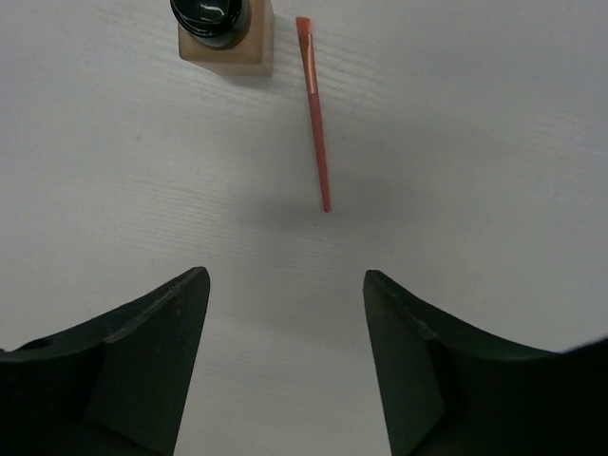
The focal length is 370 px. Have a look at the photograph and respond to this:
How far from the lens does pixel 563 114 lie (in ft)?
0.67

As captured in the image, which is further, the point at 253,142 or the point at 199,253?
the point at 199,253

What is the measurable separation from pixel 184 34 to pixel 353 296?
0.17 metres

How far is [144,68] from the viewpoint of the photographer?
195 millimetres

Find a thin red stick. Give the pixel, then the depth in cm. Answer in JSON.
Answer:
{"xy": [316, 114], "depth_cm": 20.2}

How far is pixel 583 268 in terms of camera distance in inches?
9.23

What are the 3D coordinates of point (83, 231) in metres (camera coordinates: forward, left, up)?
(0.222, 0.131, 0.002)

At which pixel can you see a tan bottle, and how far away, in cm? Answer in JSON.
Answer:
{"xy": [224, 31], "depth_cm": 11.3}

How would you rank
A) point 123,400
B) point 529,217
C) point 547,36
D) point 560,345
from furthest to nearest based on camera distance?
point 560,345
point 529,217
point 547,36
point 123,400

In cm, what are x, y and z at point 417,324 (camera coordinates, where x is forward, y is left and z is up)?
(8.8, -2.8, -2.1)

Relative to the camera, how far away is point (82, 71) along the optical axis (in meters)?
0.19

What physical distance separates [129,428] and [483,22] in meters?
0.23

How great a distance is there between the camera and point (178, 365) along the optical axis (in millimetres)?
113

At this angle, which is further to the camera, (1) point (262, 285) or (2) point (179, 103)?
(1) point (262, 285)

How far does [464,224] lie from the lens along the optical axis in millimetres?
224

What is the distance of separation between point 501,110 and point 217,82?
6.15 inches

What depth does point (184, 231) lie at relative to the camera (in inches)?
8.79

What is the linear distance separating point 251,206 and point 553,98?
7.04 inches

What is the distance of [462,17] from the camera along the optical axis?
18.9 cm
